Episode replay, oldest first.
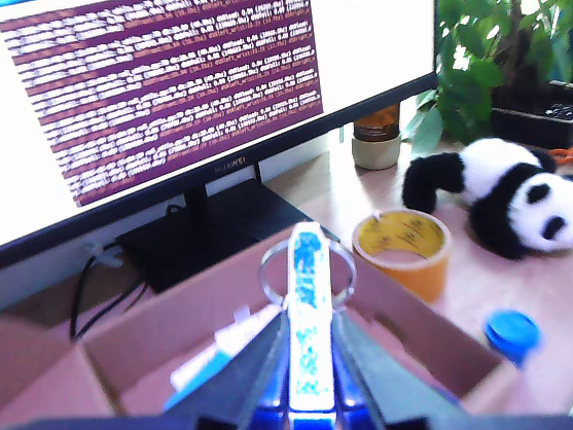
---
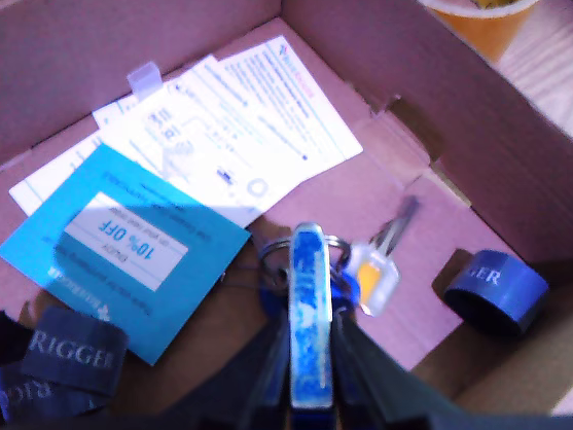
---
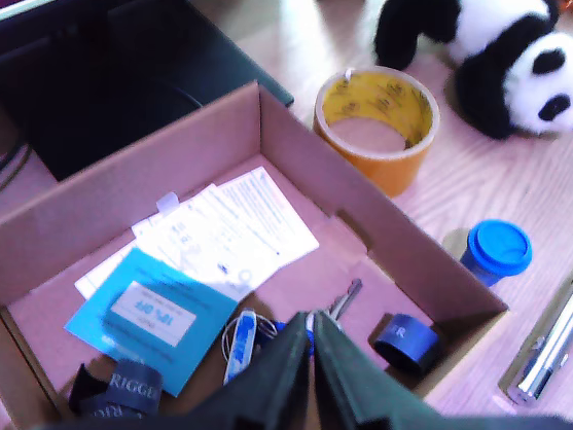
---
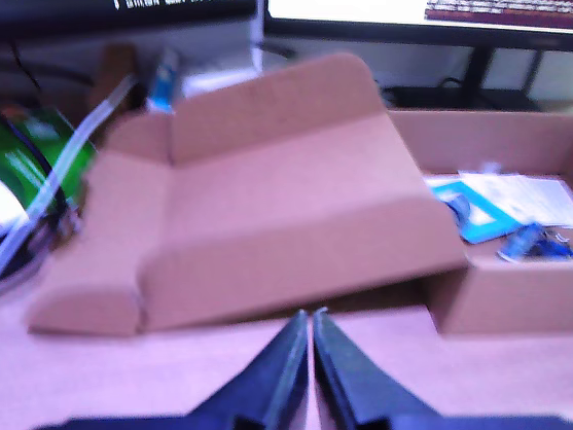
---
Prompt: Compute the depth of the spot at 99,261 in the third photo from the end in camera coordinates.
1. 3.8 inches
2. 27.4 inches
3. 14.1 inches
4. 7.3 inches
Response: 4

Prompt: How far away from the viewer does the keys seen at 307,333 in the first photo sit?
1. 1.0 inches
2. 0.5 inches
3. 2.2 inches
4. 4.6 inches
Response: 4

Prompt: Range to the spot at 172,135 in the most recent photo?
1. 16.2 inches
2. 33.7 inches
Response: 1

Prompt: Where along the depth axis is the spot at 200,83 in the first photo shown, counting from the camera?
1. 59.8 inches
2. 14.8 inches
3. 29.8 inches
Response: 2

